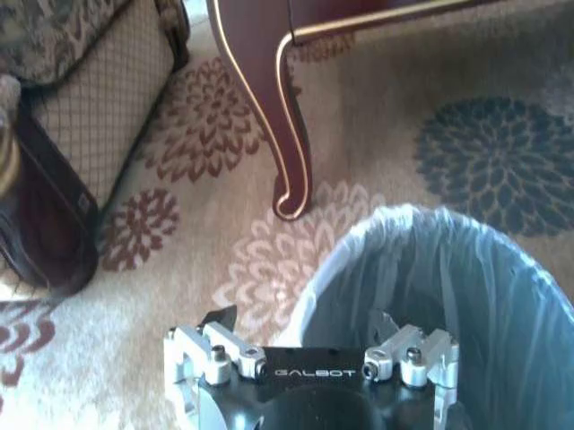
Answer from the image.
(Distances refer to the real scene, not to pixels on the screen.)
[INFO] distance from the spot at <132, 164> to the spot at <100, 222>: 18.4 cm
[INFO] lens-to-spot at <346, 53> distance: 103.2 cm
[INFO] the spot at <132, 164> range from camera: 90.8 cm
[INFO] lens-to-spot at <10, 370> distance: 58.3 cm
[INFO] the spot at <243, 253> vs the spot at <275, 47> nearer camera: the spot at <275, 47>
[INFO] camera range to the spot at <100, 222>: 78.6 cm
